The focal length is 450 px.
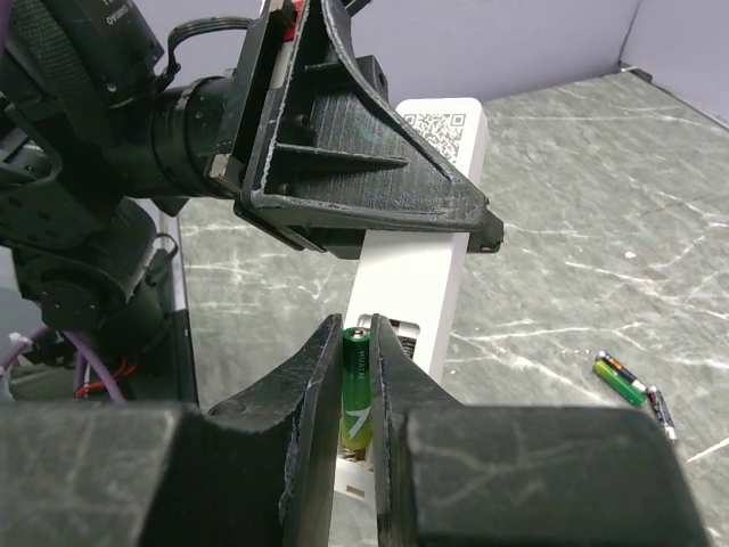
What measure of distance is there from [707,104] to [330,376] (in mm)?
777

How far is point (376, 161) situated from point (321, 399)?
0.325 ft

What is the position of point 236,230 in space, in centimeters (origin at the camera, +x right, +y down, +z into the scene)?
(-15.1, -4.4, 49.3)

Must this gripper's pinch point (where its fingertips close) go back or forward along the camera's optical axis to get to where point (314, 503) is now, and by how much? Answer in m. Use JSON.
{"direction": "back", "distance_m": 0.066}

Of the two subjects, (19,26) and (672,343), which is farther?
(672,343)

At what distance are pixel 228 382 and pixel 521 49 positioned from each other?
621 millimetres

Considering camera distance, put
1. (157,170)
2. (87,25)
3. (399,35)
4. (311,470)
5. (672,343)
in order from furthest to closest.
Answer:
(399,35)
(672,343)
(157,170)
(87,25)
(311,470)

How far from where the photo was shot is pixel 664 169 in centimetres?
54.6

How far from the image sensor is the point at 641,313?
1.335 ft

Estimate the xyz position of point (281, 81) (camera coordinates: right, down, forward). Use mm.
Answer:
(-38, -78, 184)

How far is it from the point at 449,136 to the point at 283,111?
0.064 meters

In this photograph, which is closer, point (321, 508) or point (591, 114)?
point (321, 508)

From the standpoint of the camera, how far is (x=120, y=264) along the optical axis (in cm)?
29.9

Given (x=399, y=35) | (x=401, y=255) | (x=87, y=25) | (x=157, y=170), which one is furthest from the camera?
(x=399, y=35)

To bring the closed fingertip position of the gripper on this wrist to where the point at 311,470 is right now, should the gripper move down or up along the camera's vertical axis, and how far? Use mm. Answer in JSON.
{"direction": "down", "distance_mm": 17}

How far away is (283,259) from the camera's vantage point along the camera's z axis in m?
0.464

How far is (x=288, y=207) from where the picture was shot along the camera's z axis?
16.1 centimetres

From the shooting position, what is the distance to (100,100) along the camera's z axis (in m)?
0.203

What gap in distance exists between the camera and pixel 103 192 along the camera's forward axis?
0.248 meters

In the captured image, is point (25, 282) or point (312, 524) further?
point (25, 282)

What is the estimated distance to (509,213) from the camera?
500mm

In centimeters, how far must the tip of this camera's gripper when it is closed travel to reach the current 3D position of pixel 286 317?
27.8

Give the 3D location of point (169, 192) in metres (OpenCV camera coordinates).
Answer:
(-0.108, -0.042, 0.236)

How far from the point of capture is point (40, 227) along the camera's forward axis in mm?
251

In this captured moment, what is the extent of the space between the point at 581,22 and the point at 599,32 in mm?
49

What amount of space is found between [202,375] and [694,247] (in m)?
0.498

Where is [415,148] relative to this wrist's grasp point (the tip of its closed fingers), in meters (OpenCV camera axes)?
(0.021, -0.063, 0.013)
